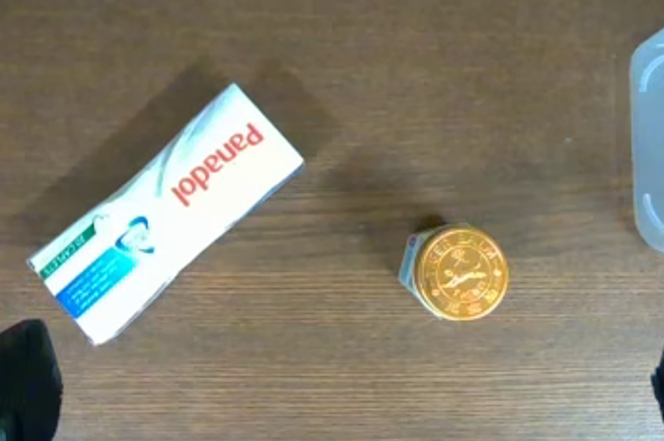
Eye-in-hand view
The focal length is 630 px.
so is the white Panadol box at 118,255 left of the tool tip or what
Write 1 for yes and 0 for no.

1

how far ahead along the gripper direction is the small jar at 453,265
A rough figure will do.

Close to 0.14 metres.

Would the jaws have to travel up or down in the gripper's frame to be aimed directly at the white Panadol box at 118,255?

It's down in the gripper's frame.

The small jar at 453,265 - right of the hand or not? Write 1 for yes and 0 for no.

1

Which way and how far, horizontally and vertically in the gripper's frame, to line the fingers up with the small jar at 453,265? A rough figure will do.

Shift 0.04 metres right and 0.09 metres down.

